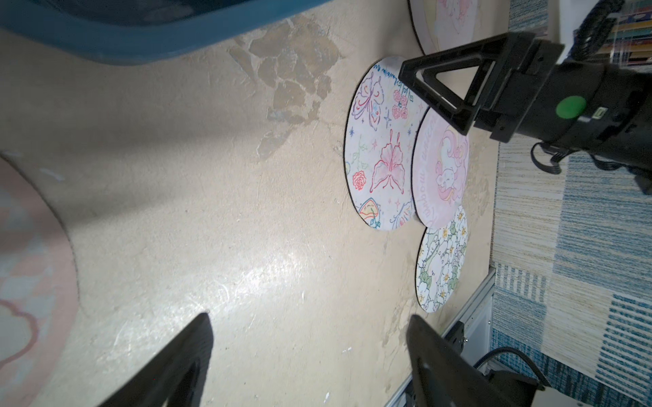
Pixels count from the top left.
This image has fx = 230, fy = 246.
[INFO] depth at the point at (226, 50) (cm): 14.4
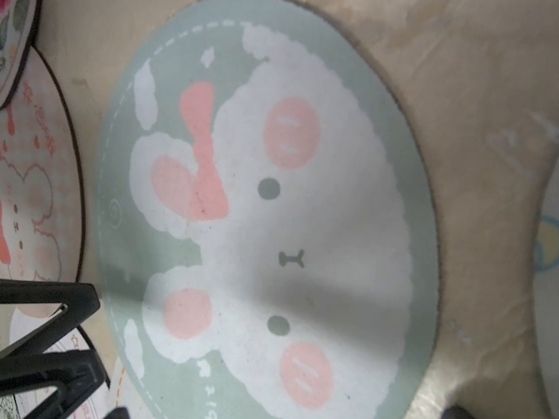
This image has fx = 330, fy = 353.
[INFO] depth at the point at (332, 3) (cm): 10.6
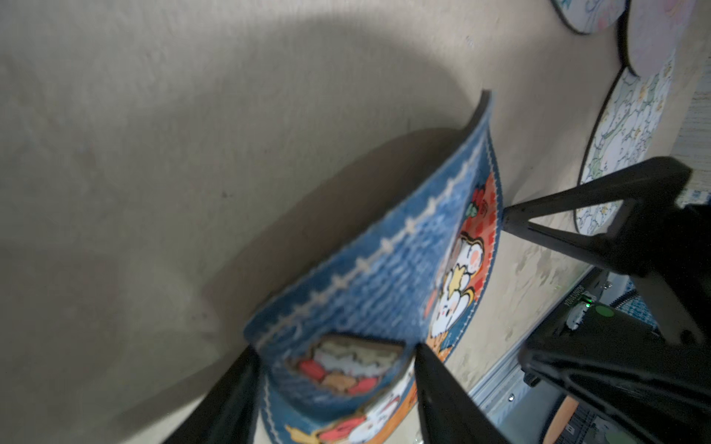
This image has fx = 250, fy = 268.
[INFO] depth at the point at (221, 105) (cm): 6.5
